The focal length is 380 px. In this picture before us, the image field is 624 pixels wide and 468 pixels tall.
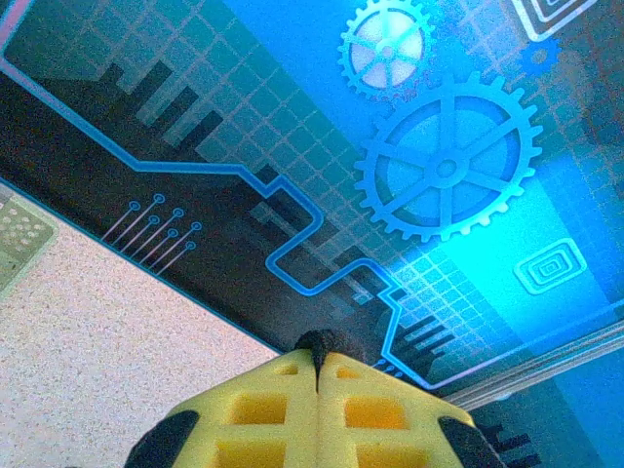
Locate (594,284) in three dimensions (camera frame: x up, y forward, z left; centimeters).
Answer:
(-10.2, 75.7, -56.9)

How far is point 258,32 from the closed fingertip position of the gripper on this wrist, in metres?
0.466

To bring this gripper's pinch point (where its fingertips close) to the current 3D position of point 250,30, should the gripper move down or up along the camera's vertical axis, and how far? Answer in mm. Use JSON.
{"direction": "up", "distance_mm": 280}

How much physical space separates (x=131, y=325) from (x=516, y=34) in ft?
2.187

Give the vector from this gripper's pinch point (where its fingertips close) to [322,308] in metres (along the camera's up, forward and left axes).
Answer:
(-0.116, 0.670, -0.019)

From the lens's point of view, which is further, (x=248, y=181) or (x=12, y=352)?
(x=248, y=181)

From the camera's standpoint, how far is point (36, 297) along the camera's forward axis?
0.484 meters

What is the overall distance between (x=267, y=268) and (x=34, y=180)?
38.6cm

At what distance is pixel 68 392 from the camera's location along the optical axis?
1.485 ft

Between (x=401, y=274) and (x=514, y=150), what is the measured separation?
0.939 feet

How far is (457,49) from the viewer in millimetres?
482

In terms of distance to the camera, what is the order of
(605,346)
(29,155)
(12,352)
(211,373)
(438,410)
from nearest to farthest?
(438,410) < (12,352) < (29,155) < (211,373) < (605,346)

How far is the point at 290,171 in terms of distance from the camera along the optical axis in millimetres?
576

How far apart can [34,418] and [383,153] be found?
546 mm

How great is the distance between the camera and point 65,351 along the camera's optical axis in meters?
0.476

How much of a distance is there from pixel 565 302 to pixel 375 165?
54.2 centimetres

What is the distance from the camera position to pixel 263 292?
0.728m

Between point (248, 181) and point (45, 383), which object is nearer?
point (45, 383)

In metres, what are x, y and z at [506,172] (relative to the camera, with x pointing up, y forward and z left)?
(0.097, 0.596, -0.308)

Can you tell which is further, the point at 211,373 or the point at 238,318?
the point at 238,318

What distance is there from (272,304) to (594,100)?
619 mm

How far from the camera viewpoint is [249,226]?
633mm

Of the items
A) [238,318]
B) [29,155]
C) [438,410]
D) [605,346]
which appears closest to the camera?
[438,410]

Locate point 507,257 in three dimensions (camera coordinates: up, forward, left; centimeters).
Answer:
(-4.6, 70.5, -36.5)

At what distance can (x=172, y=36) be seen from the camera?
1.498 feet

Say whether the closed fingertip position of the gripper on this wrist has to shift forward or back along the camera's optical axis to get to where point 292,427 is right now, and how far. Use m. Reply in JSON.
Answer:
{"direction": "back", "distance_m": 0.034}

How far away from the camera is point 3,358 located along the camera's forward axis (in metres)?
0.420
